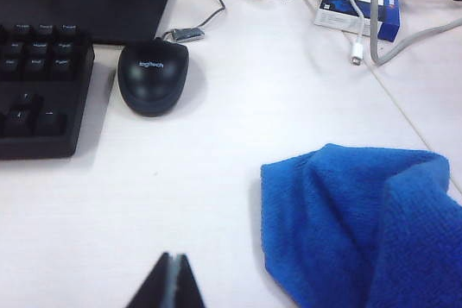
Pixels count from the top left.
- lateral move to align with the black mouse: left 1.6 in
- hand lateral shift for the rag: right 3.8 in
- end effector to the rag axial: 3.8 in
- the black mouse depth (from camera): 12.7 in
